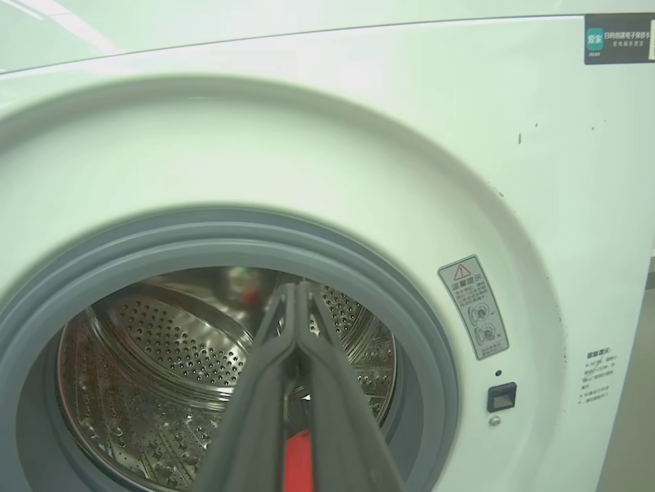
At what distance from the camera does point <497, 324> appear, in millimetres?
233 millimetres.

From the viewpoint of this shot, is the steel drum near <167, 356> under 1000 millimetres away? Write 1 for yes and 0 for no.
1

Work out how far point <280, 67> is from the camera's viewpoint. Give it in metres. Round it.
0.15 metres.

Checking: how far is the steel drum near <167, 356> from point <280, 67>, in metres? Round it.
0.56 metres.

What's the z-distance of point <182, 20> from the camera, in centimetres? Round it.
14 centimetres.

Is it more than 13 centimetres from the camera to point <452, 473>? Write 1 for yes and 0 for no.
1

